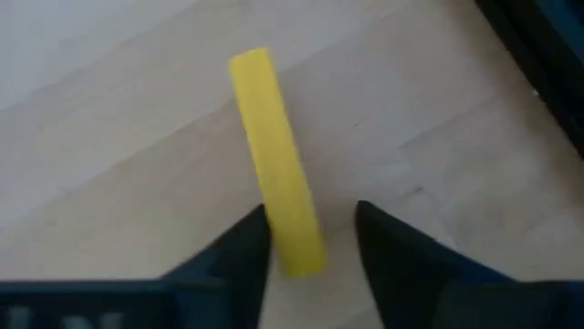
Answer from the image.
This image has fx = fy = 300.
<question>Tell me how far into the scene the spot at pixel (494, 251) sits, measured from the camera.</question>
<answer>The depth is 10.0 centimeters.</answer>
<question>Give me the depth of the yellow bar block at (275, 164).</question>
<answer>Estimated at 8.7 centimeters.</answer>
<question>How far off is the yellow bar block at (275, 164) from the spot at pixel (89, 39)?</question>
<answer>8.5 centimeters or so.</answer>
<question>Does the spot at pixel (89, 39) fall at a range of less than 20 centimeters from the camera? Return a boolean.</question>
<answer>True</answer>
